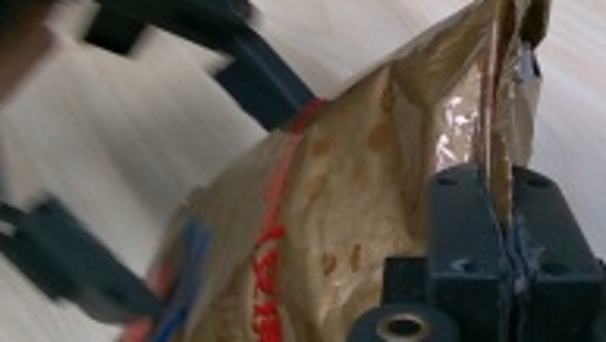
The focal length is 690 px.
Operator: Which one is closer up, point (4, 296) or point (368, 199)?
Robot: Point (368, 199).
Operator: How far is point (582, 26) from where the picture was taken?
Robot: 25.0 centimeters.
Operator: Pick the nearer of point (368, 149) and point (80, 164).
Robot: Point (368, 149).
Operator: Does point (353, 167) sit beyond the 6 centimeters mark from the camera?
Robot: Yes.
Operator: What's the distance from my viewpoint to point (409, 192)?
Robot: 12.0 centimeters.
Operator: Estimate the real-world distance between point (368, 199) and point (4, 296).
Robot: 19.8 centimeters.
